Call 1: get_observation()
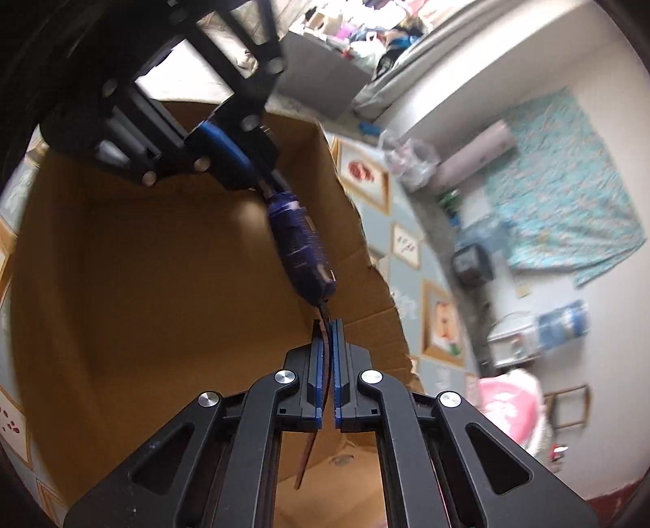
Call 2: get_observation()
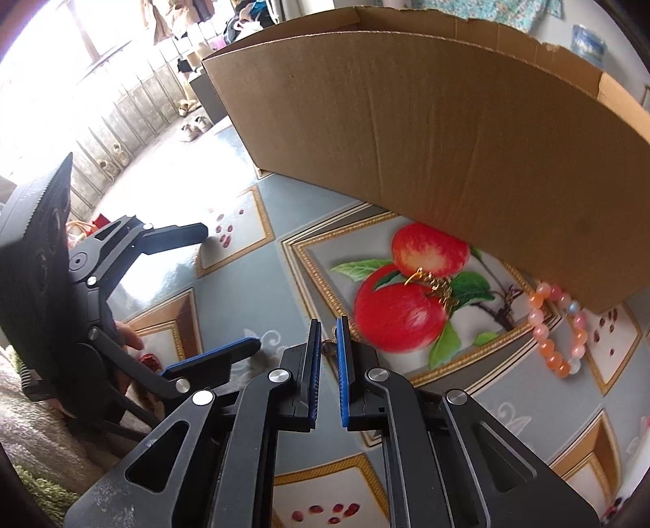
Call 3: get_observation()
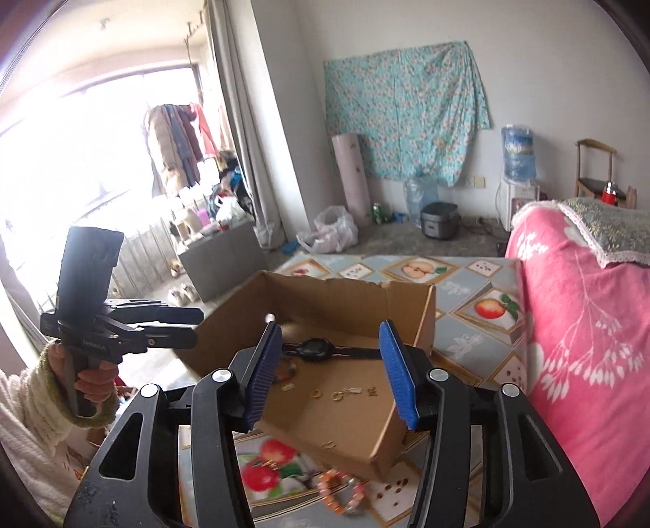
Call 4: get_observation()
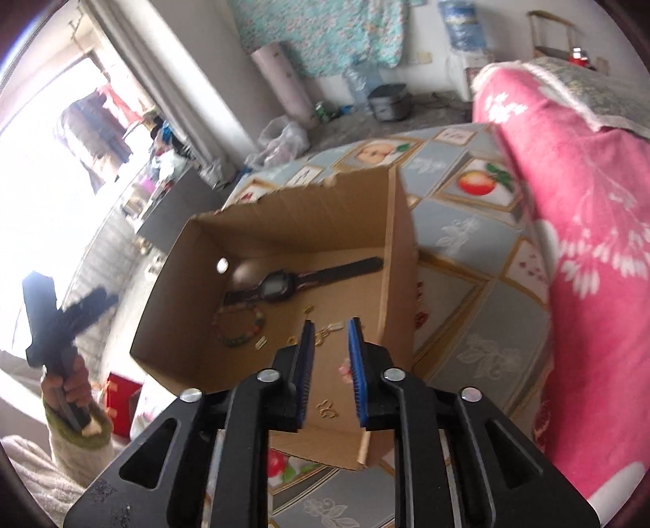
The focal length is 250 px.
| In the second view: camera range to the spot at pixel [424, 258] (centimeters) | 13.6 |
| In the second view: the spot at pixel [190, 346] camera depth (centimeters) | 13.7 |
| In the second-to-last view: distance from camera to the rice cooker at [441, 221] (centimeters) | 151.6 |
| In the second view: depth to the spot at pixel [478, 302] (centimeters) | 11.7 |
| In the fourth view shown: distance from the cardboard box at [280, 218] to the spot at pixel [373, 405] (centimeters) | 22.9 |
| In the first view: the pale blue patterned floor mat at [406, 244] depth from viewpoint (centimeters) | 44.9 |
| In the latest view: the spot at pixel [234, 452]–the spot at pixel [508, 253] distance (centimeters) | 25.4 |
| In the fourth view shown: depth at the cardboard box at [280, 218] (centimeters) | 26.4 |
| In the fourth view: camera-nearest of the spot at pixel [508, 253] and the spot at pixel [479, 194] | spot at pixel [508, 253] |
